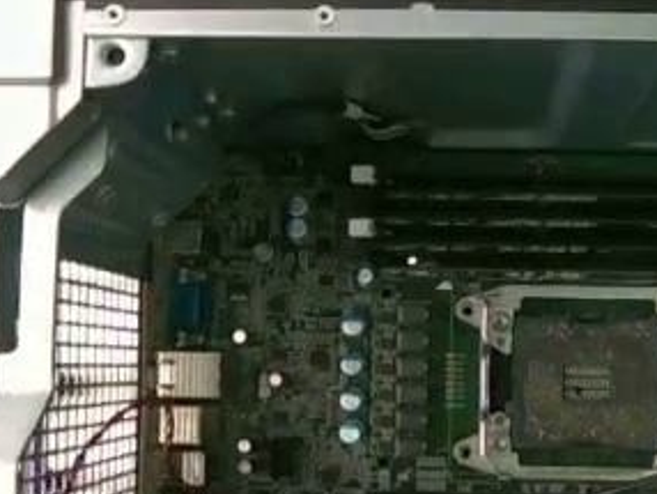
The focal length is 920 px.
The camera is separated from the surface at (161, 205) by 31 centimetres.
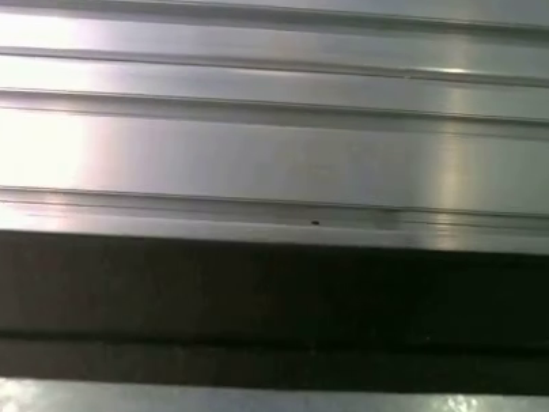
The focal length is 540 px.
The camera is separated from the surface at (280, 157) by 22 centimetres.
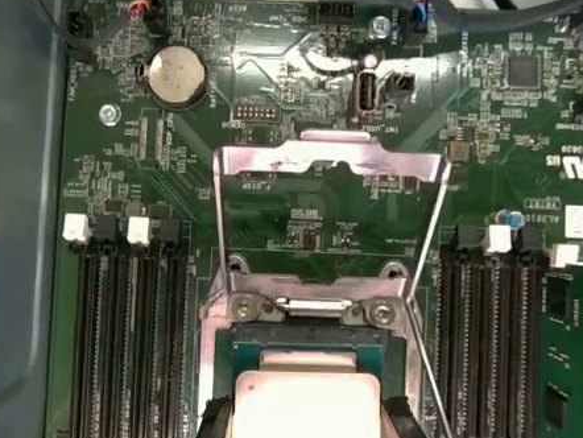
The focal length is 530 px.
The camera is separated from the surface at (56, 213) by 18 centimetres.
